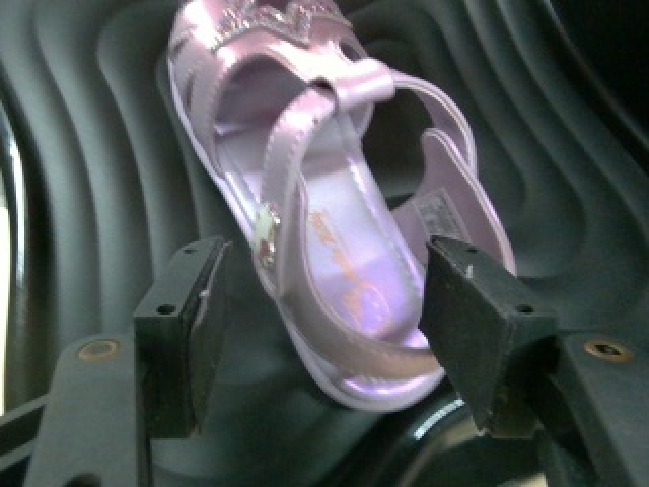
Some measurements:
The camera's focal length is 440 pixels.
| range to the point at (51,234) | 154 mm |
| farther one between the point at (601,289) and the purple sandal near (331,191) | the point at (601,289) |
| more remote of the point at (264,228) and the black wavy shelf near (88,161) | the black wavy shelf near (88,161) |
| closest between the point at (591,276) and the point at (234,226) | the point at (234,226) |
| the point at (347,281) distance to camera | 147 mm |
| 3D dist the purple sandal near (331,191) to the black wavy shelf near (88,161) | 98 mm |
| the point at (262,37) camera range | 143 mm |
